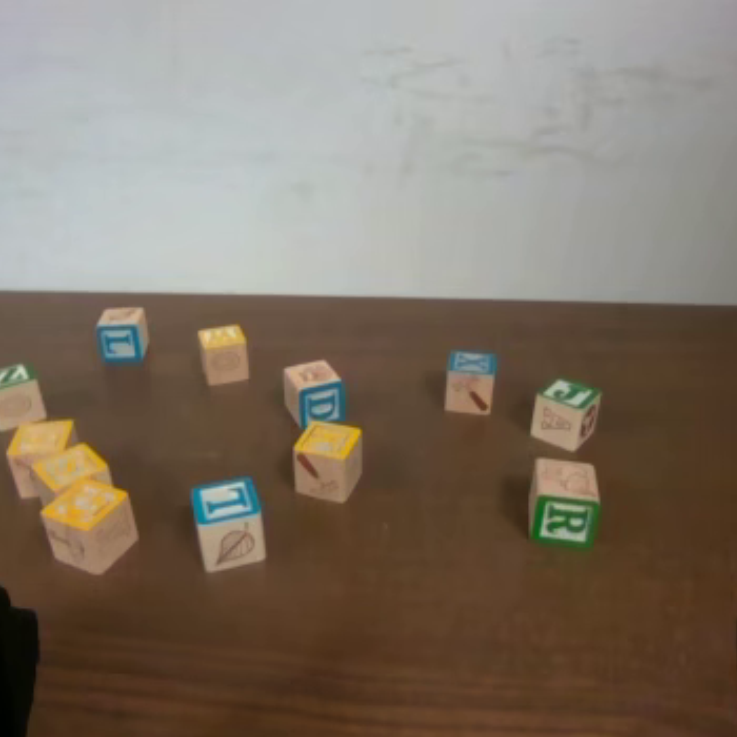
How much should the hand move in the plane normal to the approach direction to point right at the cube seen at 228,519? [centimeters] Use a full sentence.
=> It's 6 cm left and 12 cm down in the gripper's frame.
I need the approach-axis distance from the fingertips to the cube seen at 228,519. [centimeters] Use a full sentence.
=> Depth-wise, along the approach, the cube seen at 228,519 lies in front of the fingers by 19 cm.
